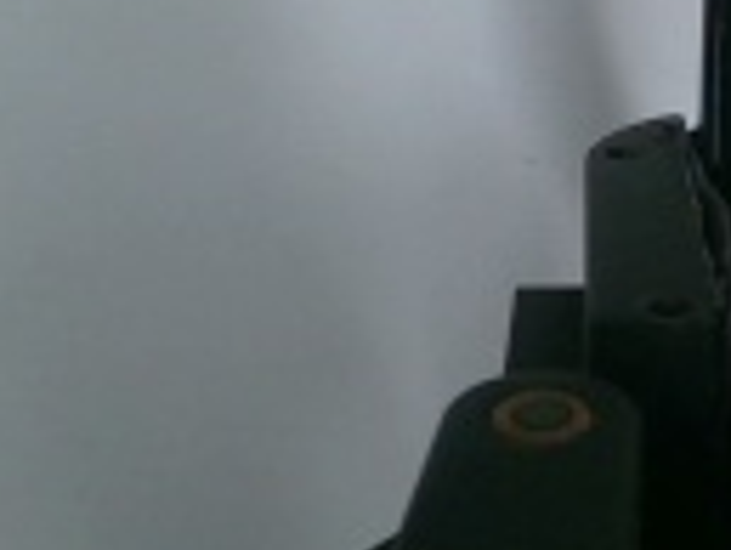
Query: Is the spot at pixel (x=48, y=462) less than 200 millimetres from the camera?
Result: Yes.
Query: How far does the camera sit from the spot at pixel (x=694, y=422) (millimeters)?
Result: Roughly 76 millimetres from the viewpoint.
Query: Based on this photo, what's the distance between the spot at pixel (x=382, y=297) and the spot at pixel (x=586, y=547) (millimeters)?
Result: Close to 89 millimetres.
